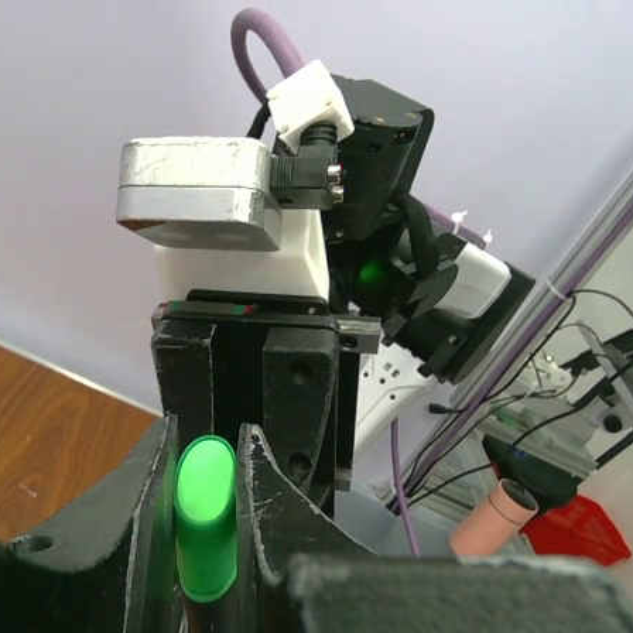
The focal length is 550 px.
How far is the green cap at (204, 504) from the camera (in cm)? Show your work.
Actual size ≈ 3.8 cm
Edge pixels: (204, 437), (206, 602)
Size in pixels = √((206 − 204)² + (602 − 437)²) = 165 px
Depth = focal length × actual size ÷ size in pixels = 550 × 3.8 ÷ 165 = 12.7 cm
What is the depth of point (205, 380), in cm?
18.0
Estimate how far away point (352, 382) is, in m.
0.20
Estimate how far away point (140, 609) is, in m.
0.09
